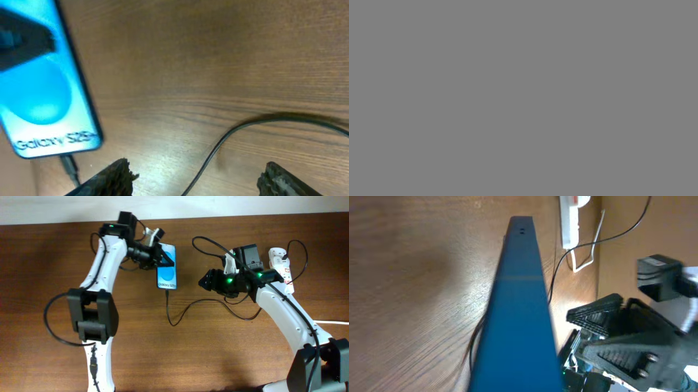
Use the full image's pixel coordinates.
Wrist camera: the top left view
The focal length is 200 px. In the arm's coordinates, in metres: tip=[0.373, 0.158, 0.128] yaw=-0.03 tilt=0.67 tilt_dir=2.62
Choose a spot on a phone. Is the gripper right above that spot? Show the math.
Phone: at (43, 90)
Going straight down, the gripper lands at: (277, 116)
Offset right in the picture ≈ -0.125 m
Offset up in the picture ≈ 0.031 m
Picture right, in the arm's axes = (cos(yaw), sin(yaw)) = (cos(-0.03), sin(-0.03)) = (1.000, -0.030)
Picture up, in the arm's axes = (-sin(yaw), cos(yaw)) = (0.030, 1.000)
Move = offset right × picture right + offset up × picture up = -0.125 × (1.000, -0.030) + 0.031 × (0.030, 1.000) = (-0.124, 0.035) m
New position = tip + move = (0.373, 0.158) + (-0.124, 0.035) = (0.249, 0.193) m
Distance to move = √((-0.124)² + 0.035²) = 0.129 m
Lined up (within 0.02 m)? 0.129 ≥ 0.02, so no
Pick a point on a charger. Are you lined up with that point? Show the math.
Charger: at (248, 123)
Going straight down, the gripper lands at: (277, 116)
Offset right in the picture ≈ -0.030 m
Offset up in the picture ≈ -0.013 m
Picture right, in the arm's axes = (cos(yaw), sin(yaw)) = (cos(-0.03), sin(-0.03)) = (1.000, -0.030)
Picture up, in the arm's axes = (-sin(yaw), cos(yaw)) = (0.030, 1.000)
Move = offset right × picture right + offset up × picture up = -0.030 × (1.000, -0.030) + (-0.013) × (0.030, 1.000) = (-0.030, -0.012) m
New position = tip + move = (0.373, 0.158) + (-0.030, -0.012) = (0.343, 0.146) m
Distance to move = √((-0.030)² + (-0.012)²) = 0.032 m
Lined up (within 0.02 m)? 0.032 ≥ 0.02, so no
